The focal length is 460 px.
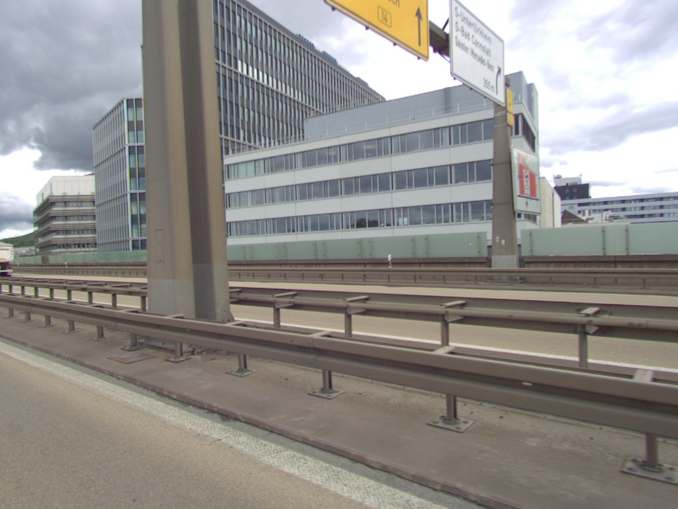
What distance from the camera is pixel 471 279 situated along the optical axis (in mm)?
19850

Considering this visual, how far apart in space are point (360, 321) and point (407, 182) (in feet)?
160

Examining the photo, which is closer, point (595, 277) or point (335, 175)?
point (595, 277)

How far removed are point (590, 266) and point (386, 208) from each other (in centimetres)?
3255

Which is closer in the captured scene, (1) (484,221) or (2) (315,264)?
(2) (315,264)

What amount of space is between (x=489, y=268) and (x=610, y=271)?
12.5 feet

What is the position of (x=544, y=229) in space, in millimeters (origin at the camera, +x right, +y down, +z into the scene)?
(7627, -885, 18107)

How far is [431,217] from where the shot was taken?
180 ft

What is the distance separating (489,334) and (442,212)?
40579mm

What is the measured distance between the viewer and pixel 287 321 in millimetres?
8729

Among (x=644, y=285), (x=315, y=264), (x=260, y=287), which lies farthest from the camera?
(x=315, y=264)

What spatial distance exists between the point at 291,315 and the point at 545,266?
12.1 meters

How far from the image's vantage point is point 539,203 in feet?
65.8

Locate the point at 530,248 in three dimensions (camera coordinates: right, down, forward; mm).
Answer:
(7246, -230, 18358)

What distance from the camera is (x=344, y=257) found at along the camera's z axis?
2400 centimetres

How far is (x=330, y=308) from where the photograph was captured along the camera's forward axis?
6.64 m

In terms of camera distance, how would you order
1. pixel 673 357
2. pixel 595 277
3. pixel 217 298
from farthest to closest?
1. pixel 595 277
2. pixel 217 298
3. pixel 673 357

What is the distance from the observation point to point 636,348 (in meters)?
6.08

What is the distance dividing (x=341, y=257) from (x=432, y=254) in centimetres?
508

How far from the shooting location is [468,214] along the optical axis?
45.4 meters

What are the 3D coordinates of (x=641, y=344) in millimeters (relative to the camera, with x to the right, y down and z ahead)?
(3871, 1130, 6364)

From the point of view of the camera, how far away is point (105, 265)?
138 ft

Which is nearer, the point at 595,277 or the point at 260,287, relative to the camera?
the point at 260,287
